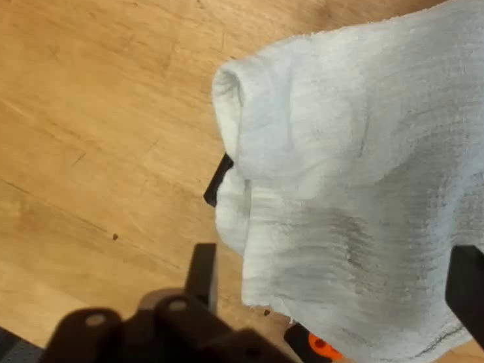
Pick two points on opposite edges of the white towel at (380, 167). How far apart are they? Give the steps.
Actual size ~ 16.8 cm
Endpoints: (331, 31), (447, 349)
Size in the image = sqrt((447 - 331)**2 + (349 - 31)**2) = 338 px
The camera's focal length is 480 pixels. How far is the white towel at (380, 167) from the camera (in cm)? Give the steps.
Distance from the camera = focal length * actual size / size in the image = 480 * 16.8 / 338 = 23.9 cm
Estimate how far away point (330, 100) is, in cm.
23.8
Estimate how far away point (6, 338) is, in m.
1.164
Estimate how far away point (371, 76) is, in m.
0.238
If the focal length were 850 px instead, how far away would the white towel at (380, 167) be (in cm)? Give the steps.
Distance from the camera = focal length * actual size / size in the image = 850 * 16.8 / 338 = 42.2 cm
